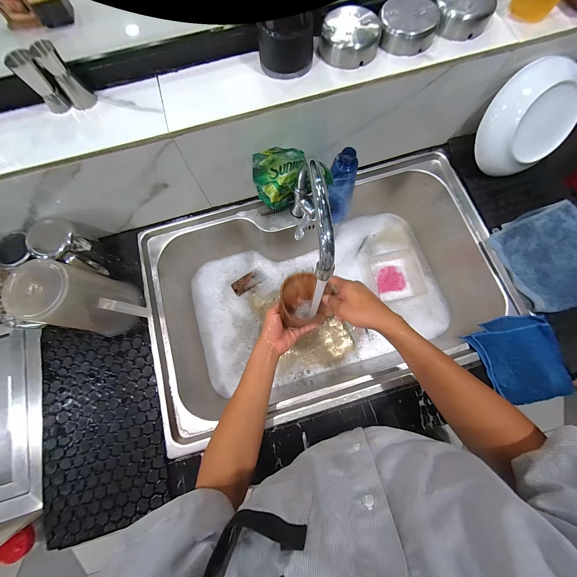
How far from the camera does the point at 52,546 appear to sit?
0.43 m

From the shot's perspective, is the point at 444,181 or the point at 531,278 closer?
the point at 531,278

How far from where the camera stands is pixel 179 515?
0.962 feet

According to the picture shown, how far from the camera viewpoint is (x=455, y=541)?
177mm

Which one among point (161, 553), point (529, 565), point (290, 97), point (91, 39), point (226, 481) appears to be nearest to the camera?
point (529, 565)

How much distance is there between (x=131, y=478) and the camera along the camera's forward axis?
455mm

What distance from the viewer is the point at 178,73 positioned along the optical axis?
434mm

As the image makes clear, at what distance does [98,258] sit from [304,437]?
580 mm

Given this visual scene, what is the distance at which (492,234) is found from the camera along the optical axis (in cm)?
53.5

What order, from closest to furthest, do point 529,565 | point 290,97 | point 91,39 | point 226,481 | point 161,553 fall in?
point 529,565
point 161,553
point 226,481
point 290,97
point 91,39

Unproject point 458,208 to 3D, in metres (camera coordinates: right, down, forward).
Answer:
(0.406, -0.190, 0.585)

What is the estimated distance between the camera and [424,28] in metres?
0.41

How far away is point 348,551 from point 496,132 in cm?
71.9

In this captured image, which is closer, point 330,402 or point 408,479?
point 408,479

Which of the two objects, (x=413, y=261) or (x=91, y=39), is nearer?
(x=413, y=261)

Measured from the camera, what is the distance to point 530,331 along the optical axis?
1.600 feet

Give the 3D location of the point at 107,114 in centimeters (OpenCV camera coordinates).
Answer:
(-31.4, -30.3, 42.6)

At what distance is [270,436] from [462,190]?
2.267ft

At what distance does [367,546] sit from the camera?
18.8cm

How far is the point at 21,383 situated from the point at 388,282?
896 millimetres

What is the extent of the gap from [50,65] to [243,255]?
1.667 ft

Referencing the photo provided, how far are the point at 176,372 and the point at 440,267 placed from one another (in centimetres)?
71.9

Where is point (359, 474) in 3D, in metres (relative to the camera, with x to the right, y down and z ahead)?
(0.079, 0.205, 0.270)
